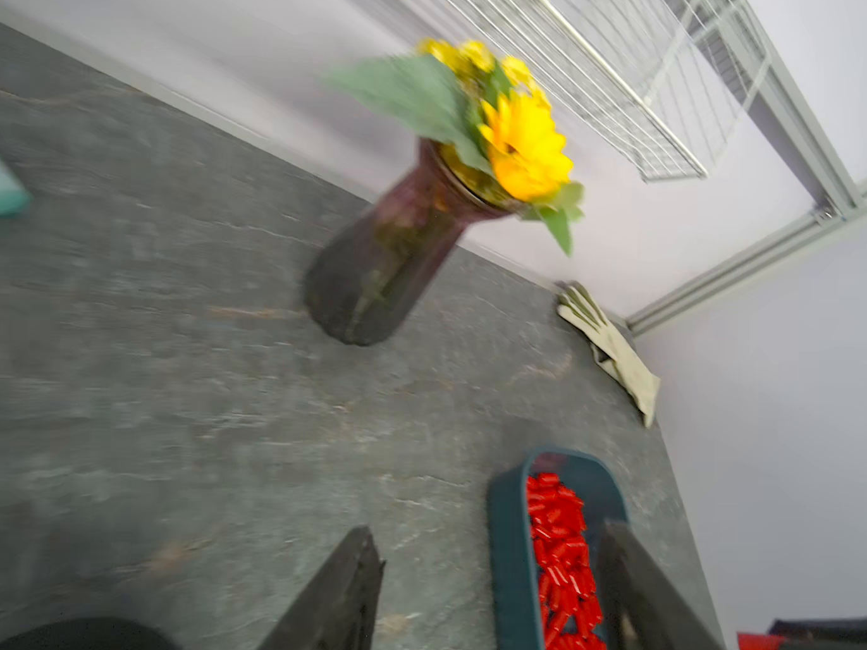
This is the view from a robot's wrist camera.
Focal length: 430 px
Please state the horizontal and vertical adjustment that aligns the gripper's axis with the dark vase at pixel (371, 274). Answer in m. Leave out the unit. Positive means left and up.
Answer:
+0.093, -0.052
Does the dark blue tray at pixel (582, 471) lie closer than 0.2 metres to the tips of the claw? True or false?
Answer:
false
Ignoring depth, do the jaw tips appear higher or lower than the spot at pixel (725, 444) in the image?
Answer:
lower
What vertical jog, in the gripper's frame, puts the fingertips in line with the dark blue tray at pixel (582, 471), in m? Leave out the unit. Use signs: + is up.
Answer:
-0.286
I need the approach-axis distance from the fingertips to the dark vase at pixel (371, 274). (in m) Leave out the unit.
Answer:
0.277
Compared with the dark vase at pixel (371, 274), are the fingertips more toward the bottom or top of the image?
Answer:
bottom
